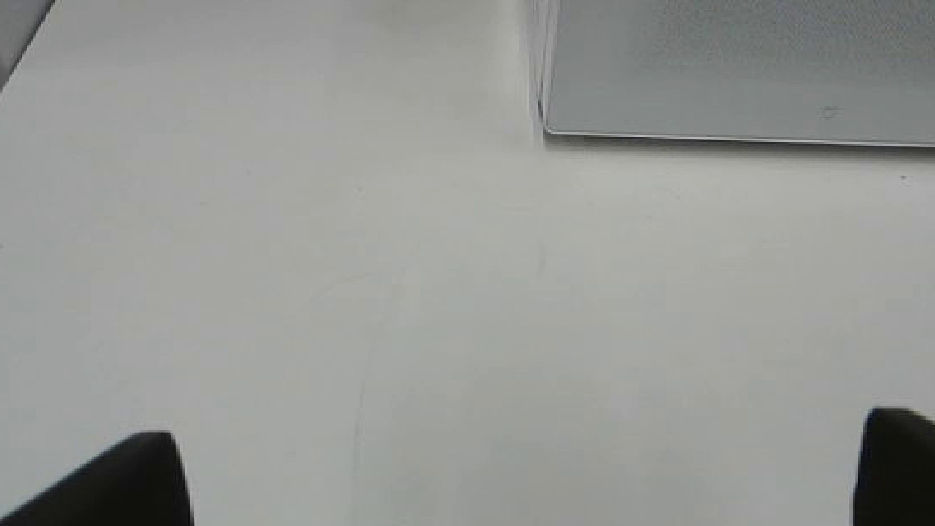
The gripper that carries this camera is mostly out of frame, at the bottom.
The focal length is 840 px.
1. I need to know whether the microwave seen at (802, 26) is less than 20 cm from the hand's fingertips.
No.
